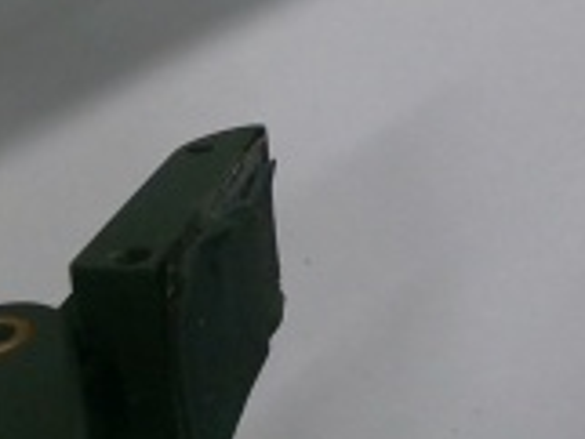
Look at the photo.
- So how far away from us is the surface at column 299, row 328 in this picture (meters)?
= 0.169
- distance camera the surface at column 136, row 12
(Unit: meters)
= 0.197
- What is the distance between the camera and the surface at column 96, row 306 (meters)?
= 0.079
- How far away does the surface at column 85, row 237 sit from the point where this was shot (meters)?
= 0.173
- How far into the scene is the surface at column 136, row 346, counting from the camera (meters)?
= 0.078
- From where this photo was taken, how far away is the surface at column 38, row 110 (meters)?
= 0.184
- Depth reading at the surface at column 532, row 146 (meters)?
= 0.192
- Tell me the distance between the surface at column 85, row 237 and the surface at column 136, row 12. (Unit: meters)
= 0.058
